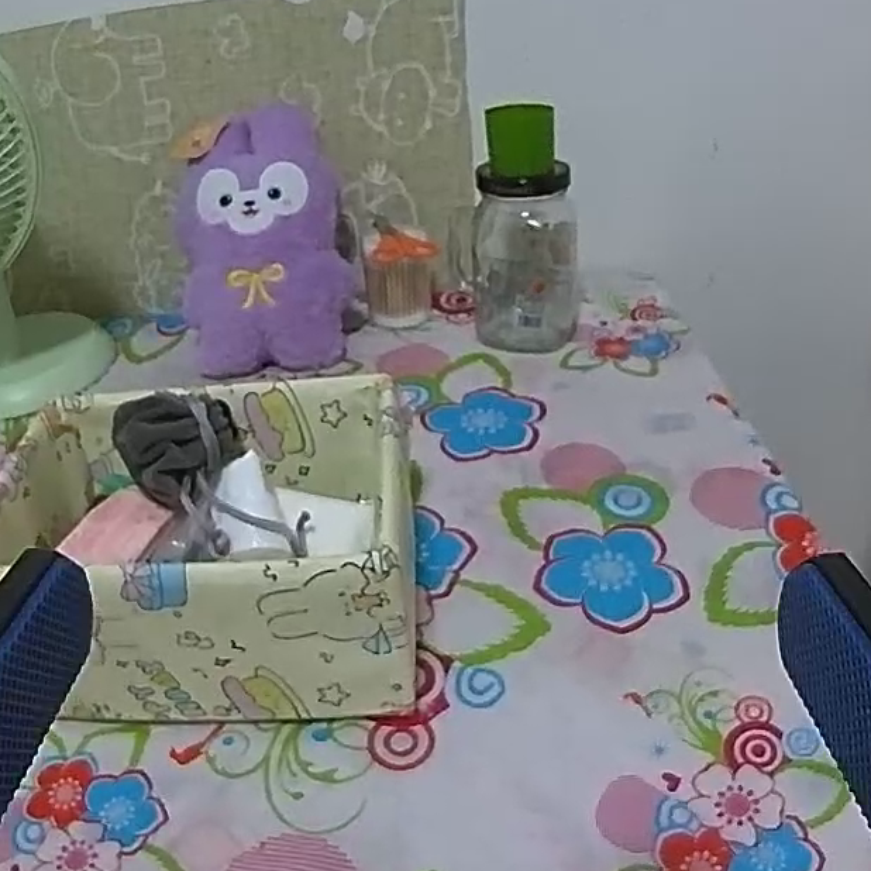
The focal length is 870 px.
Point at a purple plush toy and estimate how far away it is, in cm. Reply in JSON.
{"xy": [255, 219], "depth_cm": 66.5}
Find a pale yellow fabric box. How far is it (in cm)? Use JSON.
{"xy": [240, 639], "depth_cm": 32.9}
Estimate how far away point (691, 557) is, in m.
0.443
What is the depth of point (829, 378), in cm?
87.2
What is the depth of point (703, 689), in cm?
35.8
